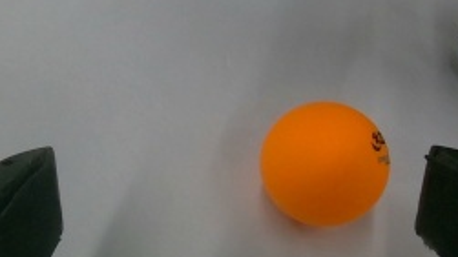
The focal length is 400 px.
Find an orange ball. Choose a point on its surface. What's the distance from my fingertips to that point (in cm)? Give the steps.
Where the fingertips would meet: pixel (231, 164), depth: about 11.4 cm
Orange ball: pixel (323, 148), depth: about 11.4 cm
Forward = object depth - fingertip depth = 11.4 - 11.4 = 0.0 cm
Right of the fingertips: about 2.7 cm
Down from the fingertips: about -0.5 cm
Distance = sqrt(forward^2 + right^2 + down^2) = sqrt(0.0^2 + 2.7^2 + (-0.5)^2) = 2.7 cm
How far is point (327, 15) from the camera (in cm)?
21.8
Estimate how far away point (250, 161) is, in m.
0.154
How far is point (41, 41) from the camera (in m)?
0.180
